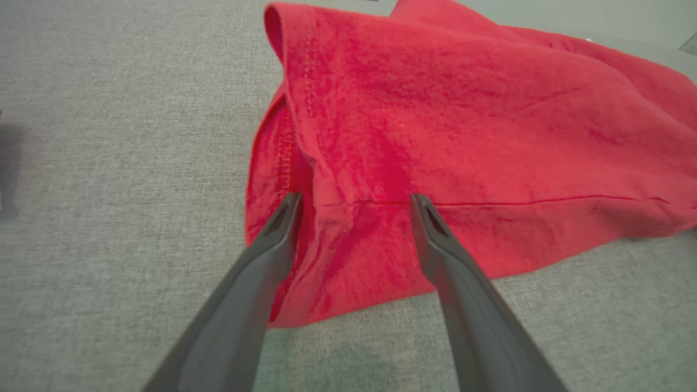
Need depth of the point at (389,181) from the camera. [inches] around 4.6 inches
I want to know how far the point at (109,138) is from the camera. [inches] around 5.2 inches
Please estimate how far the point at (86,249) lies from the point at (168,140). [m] around 0.060 metres
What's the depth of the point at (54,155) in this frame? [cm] around 12.3 centimetres
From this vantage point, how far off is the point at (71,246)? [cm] around 10.3 centimetres
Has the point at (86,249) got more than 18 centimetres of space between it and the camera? no
